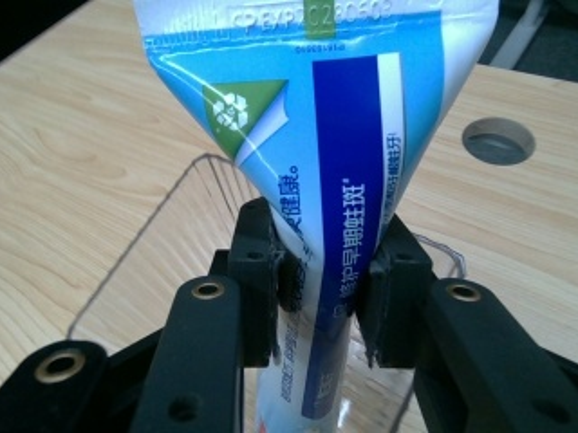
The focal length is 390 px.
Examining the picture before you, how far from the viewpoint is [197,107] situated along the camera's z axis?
6.8 centimetres

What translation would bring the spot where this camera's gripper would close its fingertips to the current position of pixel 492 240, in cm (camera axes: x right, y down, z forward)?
(12.1, 0.9, 13.6)

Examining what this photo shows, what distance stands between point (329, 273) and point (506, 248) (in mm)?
208

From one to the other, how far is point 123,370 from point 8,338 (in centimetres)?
25.8

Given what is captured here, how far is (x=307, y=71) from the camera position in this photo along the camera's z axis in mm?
66

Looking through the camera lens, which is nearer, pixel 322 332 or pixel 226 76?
pixel 226 76

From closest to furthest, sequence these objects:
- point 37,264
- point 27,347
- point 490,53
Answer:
point 27,347
point 37,264
point 490,53

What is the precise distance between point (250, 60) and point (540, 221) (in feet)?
0.82

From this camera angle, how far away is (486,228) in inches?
10.00

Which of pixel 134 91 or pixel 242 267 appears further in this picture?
pixel 134 91

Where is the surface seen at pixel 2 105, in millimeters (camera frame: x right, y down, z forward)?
(-312, -121, 418)

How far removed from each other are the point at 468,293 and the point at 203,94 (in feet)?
0.20

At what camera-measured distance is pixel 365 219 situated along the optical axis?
75 millimetres

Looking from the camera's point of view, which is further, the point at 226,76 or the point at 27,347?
the point at 27,347

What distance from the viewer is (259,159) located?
7.1cm

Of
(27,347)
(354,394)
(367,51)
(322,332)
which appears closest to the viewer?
(367,51)

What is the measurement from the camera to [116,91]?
0.40m

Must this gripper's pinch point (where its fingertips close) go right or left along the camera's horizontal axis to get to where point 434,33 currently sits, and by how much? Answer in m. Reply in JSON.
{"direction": "right", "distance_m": 0.017}

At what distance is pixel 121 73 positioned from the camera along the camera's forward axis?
420 mm

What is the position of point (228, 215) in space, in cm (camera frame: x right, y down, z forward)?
(-2.9, 0.0, 18.8)

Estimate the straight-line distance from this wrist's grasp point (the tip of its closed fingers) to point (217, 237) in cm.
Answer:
8.8

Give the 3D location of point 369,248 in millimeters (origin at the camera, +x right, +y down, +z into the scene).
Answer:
(16, 6, 78)

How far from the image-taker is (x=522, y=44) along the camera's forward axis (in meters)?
1.26

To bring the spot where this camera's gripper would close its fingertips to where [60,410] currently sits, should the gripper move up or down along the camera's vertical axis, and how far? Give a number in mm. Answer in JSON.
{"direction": "down", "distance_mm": 19}

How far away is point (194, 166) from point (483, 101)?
26.2 cm

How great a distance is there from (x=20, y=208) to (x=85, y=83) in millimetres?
166

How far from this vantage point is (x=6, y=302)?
27.3 cm
